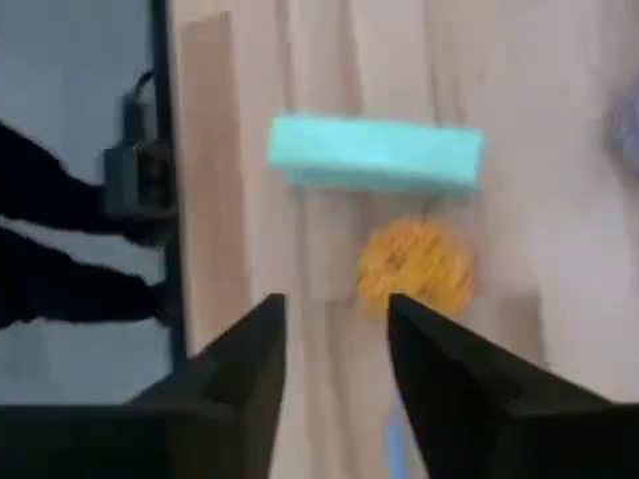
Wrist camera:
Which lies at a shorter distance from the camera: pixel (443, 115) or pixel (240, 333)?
The closer one is pixel (240, 333).
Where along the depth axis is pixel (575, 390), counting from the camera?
I'd say 62 mm.
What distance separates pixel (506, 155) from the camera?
I'd say 251 mm.
